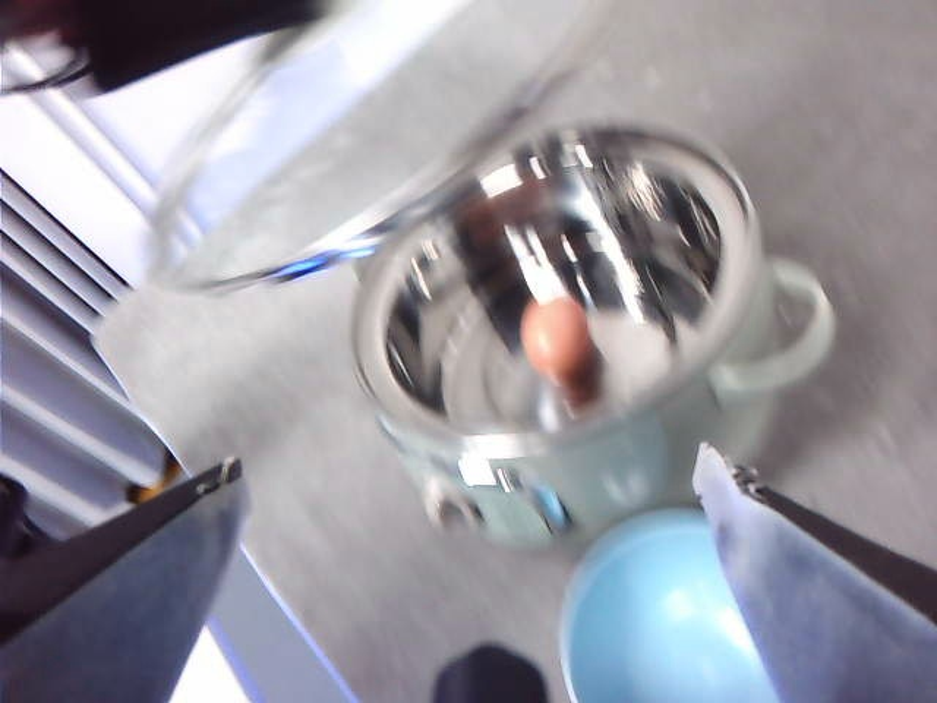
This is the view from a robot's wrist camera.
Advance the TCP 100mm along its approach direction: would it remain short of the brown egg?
yes
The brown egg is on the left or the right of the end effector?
right
